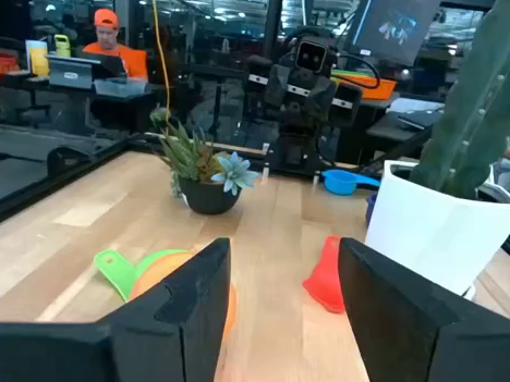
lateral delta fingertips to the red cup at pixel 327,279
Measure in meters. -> right: 0.073 m
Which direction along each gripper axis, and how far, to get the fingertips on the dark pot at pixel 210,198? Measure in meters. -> left: 0.070 m / down: 0.133 m / forward: 0.387 m
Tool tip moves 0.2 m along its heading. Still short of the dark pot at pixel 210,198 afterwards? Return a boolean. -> true
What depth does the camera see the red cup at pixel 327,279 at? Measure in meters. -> approx. 0.383 m
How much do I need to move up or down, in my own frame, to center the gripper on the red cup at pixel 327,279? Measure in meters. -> down: 0.166 m
